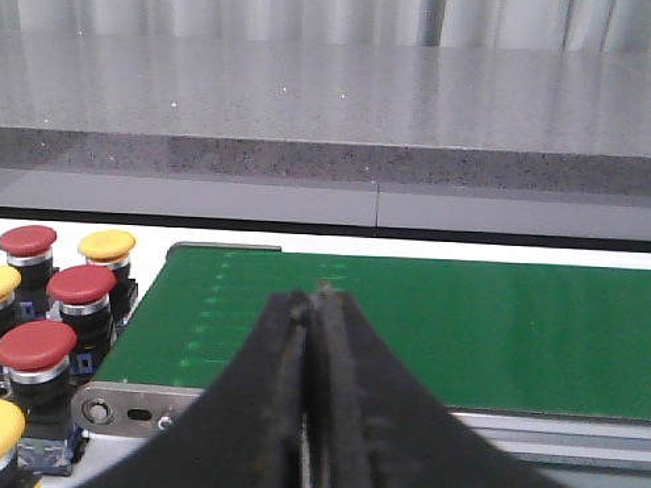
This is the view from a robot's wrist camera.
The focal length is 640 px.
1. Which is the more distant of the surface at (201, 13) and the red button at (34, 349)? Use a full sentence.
For the surface at (201, 13) versus the red button at (34, 349), the deeper object is the surface at (201, 13).
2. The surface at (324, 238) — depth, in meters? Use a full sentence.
The surface at (324, 238) has a depth from the camera of 0.616 m.
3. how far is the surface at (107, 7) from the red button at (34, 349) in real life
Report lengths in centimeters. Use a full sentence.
The actual distance between the red button at (34, 349) and the surface at (107, 7) is close to 93.1 cm.
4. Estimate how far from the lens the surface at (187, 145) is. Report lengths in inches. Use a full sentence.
The surface at (187, 145) sits 23.4 in from the camera.
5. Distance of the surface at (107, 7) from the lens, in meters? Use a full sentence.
From the viewpoint of this photo, the surface at (107, 7) is 1.094 m away.
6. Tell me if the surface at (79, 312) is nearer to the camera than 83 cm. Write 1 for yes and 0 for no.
1
